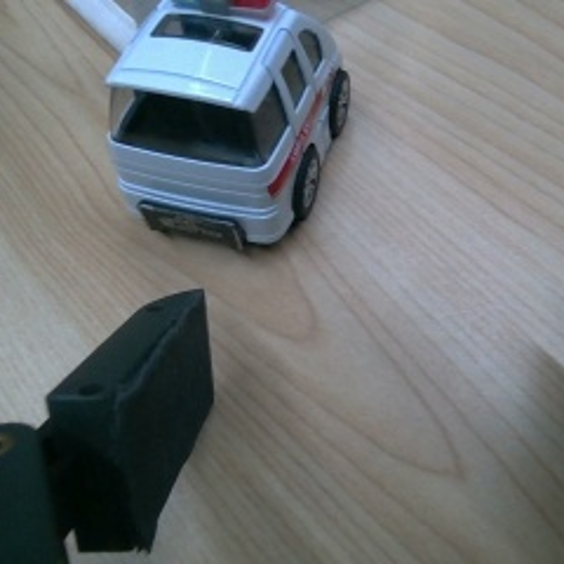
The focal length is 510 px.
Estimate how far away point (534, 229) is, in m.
0.123
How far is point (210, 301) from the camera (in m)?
0.113
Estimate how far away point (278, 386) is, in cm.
10.4
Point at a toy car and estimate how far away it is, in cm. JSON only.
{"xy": [226, 78], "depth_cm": 9.2}
